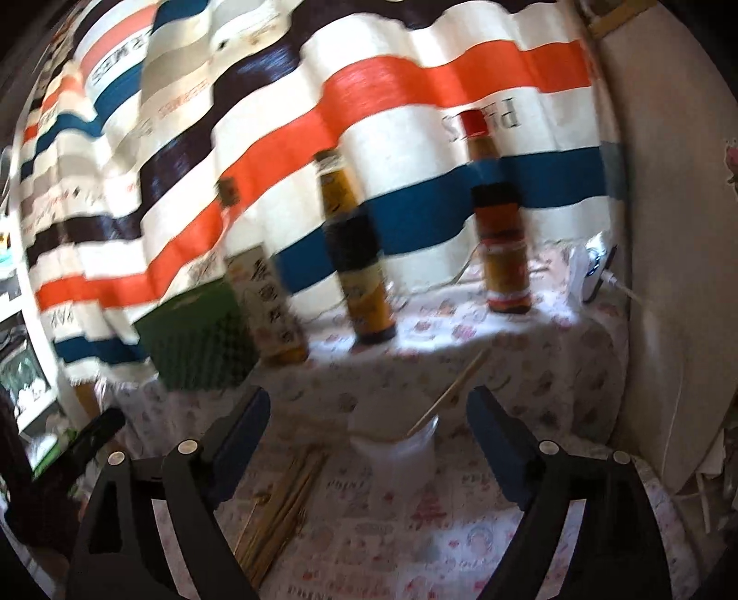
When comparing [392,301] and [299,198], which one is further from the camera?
[392,301]

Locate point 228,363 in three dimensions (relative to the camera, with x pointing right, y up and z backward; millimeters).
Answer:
(-183, -68, -333)

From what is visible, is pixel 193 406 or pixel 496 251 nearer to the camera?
pixel 496 251

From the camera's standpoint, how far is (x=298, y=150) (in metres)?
0.300

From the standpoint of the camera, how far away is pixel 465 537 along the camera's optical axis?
0.210 m

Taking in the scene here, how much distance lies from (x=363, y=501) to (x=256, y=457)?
0.212 m

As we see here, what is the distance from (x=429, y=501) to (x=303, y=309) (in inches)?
12.10

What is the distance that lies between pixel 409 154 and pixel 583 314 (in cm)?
27.4

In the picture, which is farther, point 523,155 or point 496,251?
point 496,251

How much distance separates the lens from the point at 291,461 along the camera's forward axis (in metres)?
0.382

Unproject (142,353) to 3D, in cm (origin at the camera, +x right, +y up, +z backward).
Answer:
(-45.3, -8.3, -42.8)

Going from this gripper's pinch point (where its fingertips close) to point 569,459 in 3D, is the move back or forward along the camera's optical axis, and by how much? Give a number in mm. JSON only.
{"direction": "back", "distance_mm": 69}

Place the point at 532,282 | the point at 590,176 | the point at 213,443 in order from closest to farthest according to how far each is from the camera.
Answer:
1. the point at 213,443
2. the point at 590,176
3. the point at 532,282

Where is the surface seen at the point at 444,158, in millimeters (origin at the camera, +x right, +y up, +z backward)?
(80, 161, -259)

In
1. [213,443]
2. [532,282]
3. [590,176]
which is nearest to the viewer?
[213,443]

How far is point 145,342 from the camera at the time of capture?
33.8cm

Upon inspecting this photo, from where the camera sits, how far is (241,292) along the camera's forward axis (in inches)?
12.79

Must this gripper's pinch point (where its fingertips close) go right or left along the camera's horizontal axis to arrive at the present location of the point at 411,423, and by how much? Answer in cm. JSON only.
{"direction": "right", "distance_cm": 4.4}

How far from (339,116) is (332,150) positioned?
4.8 cm

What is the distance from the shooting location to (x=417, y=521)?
0.248 meters

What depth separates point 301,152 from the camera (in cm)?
30.1

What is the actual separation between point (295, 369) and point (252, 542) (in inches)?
9.57

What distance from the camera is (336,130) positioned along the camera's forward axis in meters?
0.263

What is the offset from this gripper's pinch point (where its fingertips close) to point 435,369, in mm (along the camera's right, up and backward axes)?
(76, -31, -191)

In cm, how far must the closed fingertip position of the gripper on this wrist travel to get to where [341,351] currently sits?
24.1

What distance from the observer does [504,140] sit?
0.249m

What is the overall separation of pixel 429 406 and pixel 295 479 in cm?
22.5
